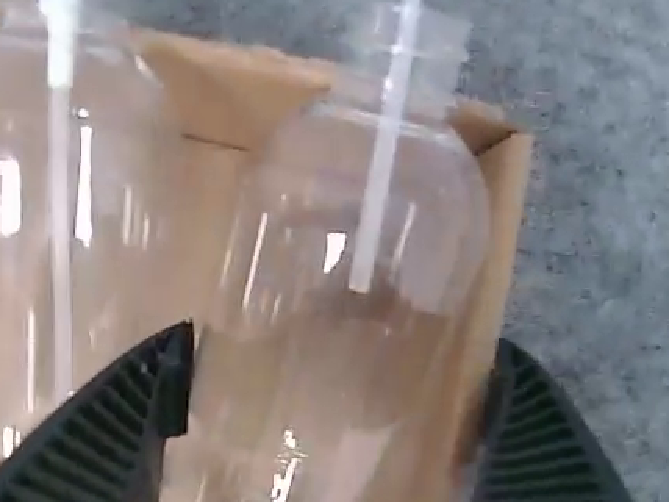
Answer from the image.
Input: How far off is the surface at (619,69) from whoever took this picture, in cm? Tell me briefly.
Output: Along the camera's viewing axis, the surface at (619,69) is 17.6 cm out.
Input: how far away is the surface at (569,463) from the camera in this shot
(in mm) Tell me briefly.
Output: From the viewpoint of this photo, the surface at (569,463) is 100 mm away.
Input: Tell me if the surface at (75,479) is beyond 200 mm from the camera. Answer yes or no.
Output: No.
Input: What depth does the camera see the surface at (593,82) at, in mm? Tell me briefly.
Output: The distance from the camera to the surface at (593,82) is 175 mm.
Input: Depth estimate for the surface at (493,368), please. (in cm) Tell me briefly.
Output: From where the picture was taken, the surface at (493,368) is about 12.4 cm away.
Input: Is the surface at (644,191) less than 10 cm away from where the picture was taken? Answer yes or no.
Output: No.
